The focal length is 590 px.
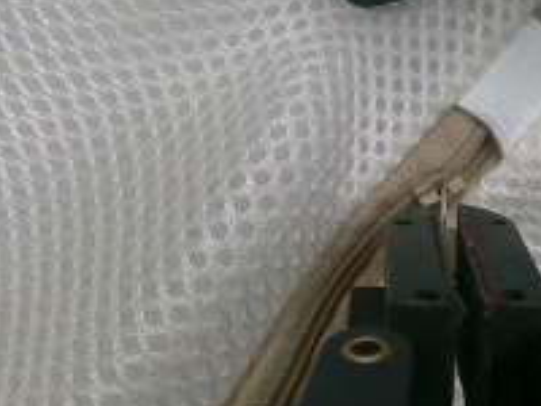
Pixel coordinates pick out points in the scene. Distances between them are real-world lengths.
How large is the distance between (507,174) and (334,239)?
0.046 meters

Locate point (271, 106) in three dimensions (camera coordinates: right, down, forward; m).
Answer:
(0.001, -0.023, 0.146)

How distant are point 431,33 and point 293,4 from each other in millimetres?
34

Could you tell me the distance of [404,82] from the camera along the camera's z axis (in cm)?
14.2

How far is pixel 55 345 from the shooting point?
142 mm

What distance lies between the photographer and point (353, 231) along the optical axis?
11.7cm

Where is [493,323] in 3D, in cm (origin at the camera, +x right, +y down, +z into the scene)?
(2.8, 1.5, 6.9)

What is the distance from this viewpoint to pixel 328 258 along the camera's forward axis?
0.113 metres

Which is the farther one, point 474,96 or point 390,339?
point 474,96

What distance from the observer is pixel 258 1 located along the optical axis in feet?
0.488

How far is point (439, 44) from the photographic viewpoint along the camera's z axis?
0.141m

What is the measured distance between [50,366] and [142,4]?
8.8 centimetres

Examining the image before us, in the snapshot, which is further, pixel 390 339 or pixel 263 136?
pixel 263 136

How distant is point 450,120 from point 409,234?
56 mm

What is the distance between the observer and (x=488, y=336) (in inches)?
2.78

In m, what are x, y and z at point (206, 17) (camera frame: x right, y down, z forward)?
(-0.015, -0.046, 0.152)

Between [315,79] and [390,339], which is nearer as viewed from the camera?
[390,339]

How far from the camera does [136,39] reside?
0.155m

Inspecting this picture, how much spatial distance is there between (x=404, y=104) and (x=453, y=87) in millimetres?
13

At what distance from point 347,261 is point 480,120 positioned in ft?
0.178

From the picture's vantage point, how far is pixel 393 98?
0.142 m
